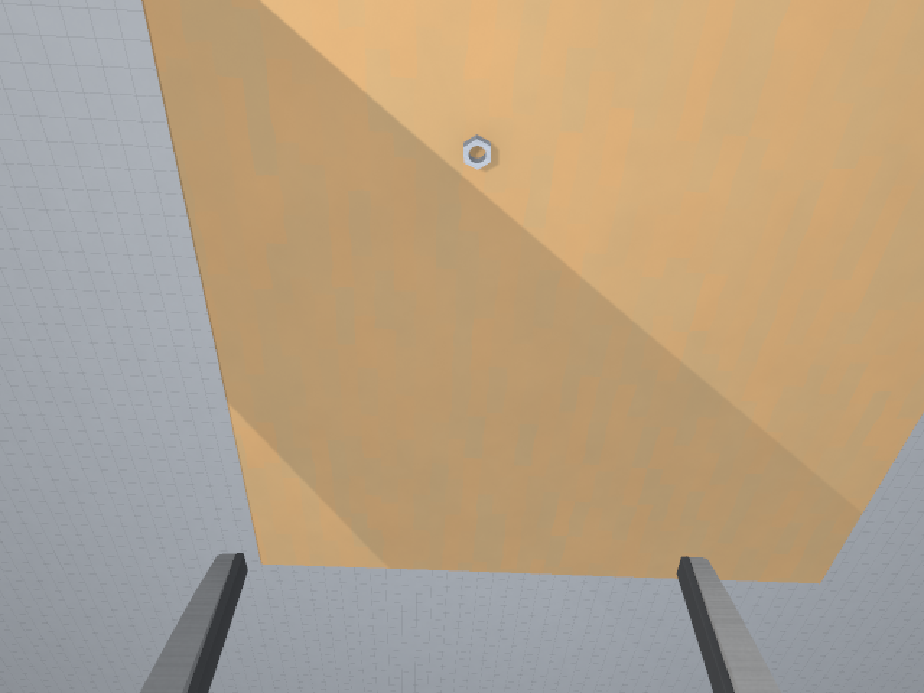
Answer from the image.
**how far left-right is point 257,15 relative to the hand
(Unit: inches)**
Left: 4.4 inches.

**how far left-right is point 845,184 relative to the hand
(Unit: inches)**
Right: 9.2 inches.

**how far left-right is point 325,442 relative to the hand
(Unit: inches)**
Left: 4.4 inches.

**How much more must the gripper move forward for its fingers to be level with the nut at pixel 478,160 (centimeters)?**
29.6 centimeters.

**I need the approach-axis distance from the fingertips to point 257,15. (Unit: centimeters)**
29.8 centimeters.

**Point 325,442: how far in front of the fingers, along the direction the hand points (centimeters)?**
31.0 centimeters.

